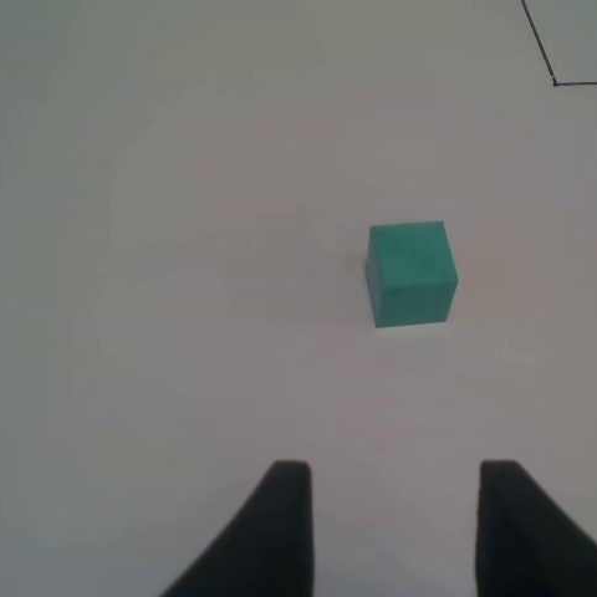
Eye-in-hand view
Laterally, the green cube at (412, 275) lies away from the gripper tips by 0.5 in right.
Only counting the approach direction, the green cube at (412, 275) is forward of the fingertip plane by 9.7 in.
